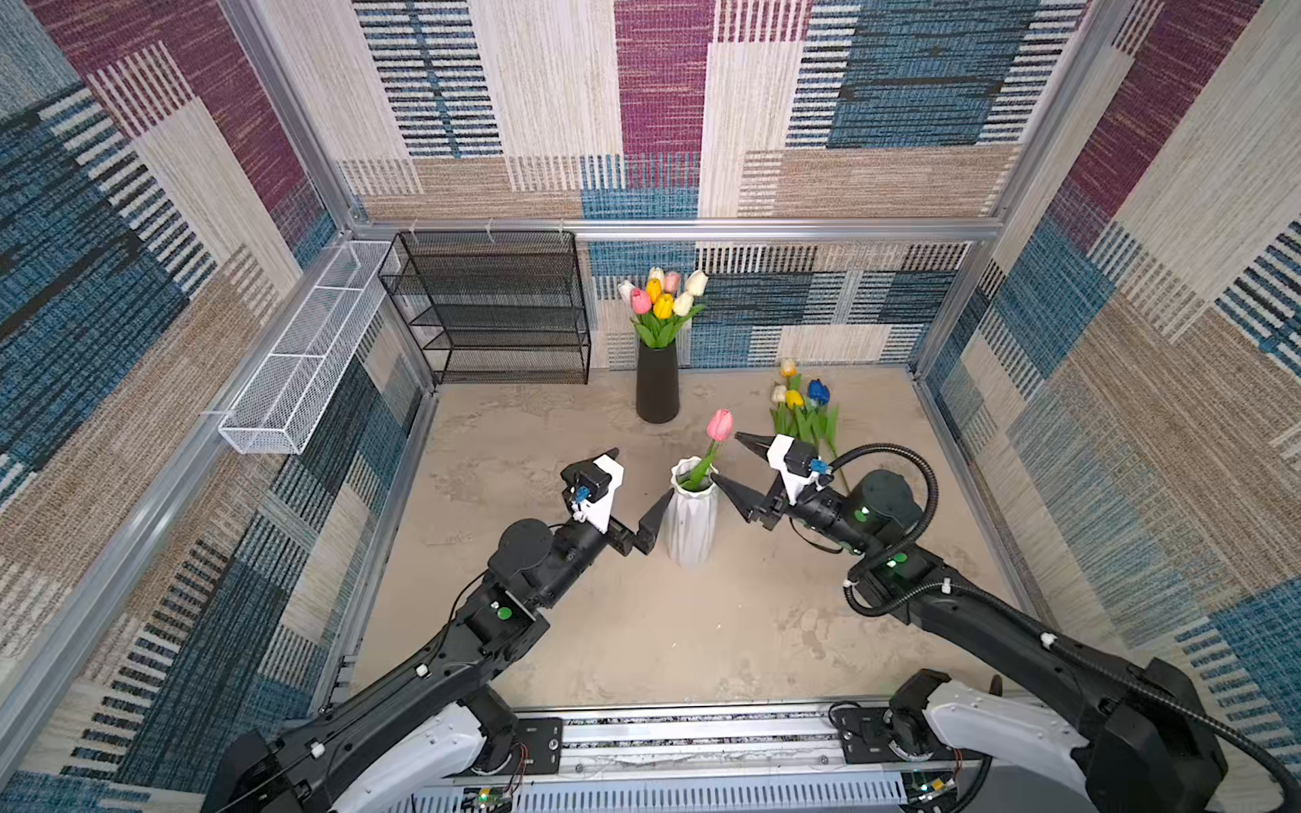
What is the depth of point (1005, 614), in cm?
50.6
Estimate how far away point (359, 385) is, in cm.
98.8
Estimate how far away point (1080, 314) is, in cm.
81.0
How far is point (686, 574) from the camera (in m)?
0.92
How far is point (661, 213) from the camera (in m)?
0.97
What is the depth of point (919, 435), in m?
1.14
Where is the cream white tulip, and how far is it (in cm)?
(697, 280), 93.1 cm
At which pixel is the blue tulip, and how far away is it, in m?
(818, 391), 1.136 m
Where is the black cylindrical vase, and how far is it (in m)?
(657, 391), 1.124 m
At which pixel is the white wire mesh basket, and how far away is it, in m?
(350, 291), 0.891 m
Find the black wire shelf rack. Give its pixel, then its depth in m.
(485, 307), 1.131 m
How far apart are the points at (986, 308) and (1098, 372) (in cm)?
30.7
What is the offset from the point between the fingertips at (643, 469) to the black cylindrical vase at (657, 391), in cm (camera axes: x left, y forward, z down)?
-1.9, 43.6, -13.1
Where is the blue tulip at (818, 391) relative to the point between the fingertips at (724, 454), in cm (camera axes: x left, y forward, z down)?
-26.6, 45.2, -11.1
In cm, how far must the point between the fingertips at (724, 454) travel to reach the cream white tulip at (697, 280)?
38.9
